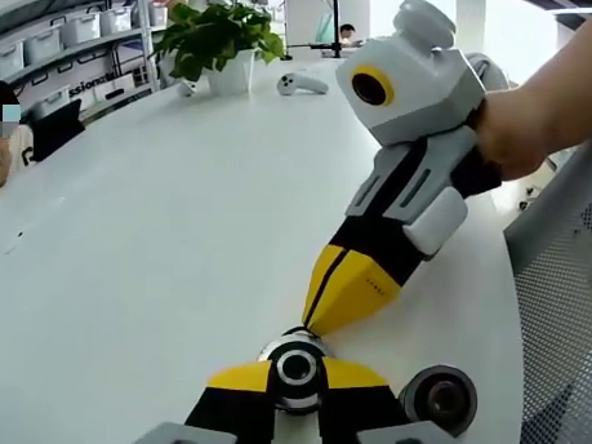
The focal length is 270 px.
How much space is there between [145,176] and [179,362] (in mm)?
282

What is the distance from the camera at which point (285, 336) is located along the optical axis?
0.439 feet

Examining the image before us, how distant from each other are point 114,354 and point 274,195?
201 millimetres

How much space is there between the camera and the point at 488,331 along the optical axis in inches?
5.42

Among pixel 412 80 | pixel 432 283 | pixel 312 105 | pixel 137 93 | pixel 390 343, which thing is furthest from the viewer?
pixel 137 93

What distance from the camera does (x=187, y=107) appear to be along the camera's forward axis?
2.082 ft

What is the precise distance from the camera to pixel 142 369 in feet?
0.433

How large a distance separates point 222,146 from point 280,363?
338 mm

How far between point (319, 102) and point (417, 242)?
20.17 inches

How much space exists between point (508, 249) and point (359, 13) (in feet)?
17.521

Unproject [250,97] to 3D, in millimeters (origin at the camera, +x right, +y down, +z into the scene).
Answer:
(-116, -314, 633)

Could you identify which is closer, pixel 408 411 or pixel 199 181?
pixel 408 411

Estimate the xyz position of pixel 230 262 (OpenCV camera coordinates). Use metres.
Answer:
(-0.050, 0.030, 0.201)

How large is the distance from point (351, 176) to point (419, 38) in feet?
0.625

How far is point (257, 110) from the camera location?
0.527 meters

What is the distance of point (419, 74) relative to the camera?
0.112 m

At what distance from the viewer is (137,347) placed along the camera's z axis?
0.144 metres

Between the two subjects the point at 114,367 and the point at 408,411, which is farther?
the point at 114,367

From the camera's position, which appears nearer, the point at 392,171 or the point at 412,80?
the point at 412,80

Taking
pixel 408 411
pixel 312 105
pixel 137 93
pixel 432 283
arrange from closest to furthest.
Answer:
pixel 408 411, pixel 432 283, pixel 312 105, pixel 137 93

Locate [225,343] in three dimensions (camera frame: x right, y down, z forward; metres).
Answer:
(-0.043, 0.072, 0.148)

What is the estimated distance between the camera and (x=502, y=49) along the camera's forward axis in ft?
10.069

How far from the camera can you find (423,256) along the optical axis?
0.408 feet
